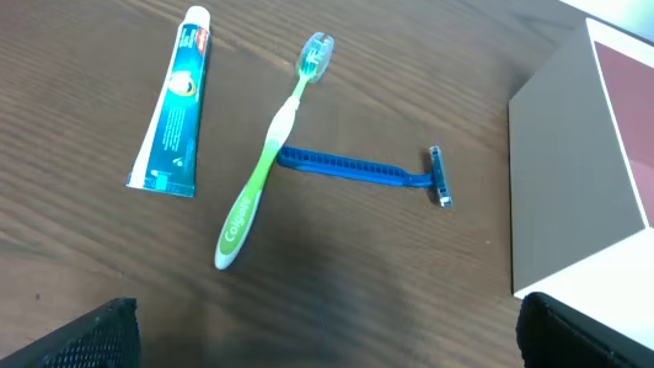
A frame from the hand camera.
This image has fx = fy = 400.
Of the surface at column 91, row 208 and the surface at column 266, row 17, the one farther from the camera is the surface at column 266, row 17.
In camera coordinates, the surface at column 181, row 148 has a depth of 0.220 m.
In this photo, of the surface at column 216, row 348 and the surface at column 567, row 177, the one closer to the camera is the surface at column 216, row 348.
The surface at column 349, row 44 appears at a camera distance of 0.337 m.
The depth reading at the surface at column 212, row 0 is 0.315 m.
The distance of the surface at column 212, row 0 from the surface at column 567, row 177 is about 0.286 m.
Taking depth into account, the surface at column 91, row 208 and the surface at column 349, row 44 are 0.234 m apart.
